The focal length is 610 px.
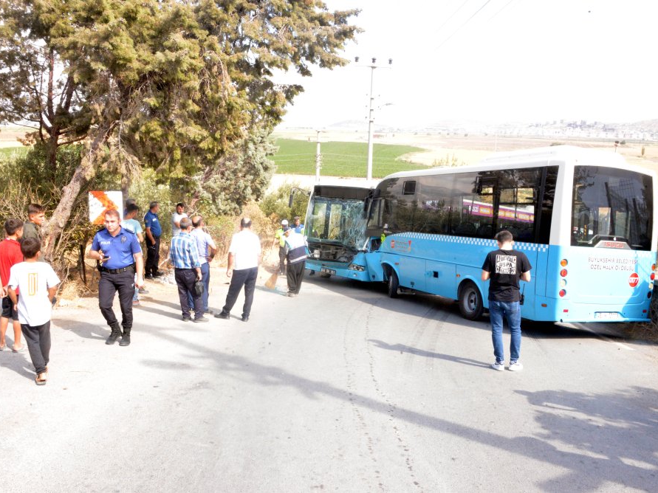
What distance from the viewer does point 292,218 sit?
27195 mm

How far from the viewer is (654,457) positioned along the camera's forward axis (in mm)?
5028

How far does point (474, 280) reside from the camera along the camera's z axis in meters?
11.9

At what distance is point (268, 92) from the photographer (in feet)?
49.4

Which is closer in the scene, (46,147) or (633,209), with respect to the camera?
(633,209)

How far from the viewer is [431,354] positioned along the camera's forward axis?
8.66m

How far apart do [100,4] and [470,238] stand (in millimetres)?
8081

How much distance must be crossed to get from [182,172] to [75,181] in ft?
6.89

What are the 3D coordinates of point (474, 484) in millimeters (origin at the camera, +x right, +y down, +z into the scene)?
(1043, 1707, 4370)

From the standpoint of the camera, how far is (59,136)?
45.0 ft

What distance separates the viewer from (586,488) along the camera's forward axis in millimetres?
4344

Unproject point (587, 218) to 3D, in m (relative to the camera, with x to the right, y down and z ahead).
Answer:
(4.27, -0.46, 10.05)

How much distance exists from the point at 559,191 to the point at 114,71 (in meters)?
8.21

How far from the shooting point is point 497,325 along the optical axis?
7.80 metres

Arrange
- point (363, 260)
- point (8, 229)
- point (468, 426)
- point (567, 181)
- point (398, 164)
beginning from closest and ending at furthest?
point (468, 426), point (8, 229), point (567, 181), point (363, 260), point (398, 164)

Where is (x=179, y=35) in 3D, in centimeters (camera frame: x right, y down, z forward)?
(-274, -388, 1125)

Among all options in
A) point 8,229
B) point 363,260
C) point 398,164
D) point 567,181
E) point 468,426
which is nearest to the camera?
point 468,426

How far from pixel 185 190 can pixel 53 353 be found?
10739 mm

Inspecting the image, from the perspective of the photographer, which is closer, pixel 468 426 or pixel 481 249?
pixel 468 426

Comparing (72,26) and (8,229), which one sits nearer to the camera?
(8,229)

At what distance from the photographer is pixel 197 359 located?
25.7ft

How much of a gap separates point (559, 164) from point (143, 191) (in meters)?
14.4

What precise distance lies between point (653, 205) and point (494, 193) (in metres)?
2.72
